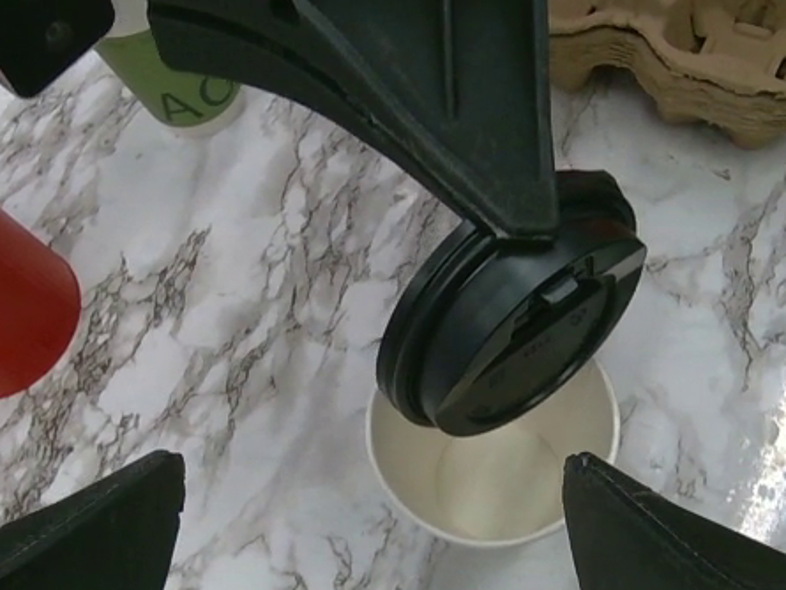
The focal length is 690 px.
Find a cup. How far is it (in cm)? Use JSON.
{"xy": [484, 491], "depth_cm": 34.5}
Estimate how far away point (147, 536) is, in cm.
12.9
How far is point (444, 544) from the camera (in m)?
0.340
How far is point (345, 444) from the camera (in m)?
0.366
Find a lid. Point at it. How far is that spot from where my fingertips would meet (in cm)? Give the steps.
Where the fingertips would meet: pixel (370, 472), depth ≈ 14.9 cm
Lid: pixel (495, 324), depth ≈ 16.6 cm
Ahead = object depth − fingertip depth = 16.6 − 14.9 = 1.7 cm
Right of the fingertips ≈ 2.9 cm
Down from the fingertips ≈ -3.3 cm
Distance = √(ahead² + right² + down²) = √(1.7² + 2.9² + (-3.3)²) = 4.7 cm
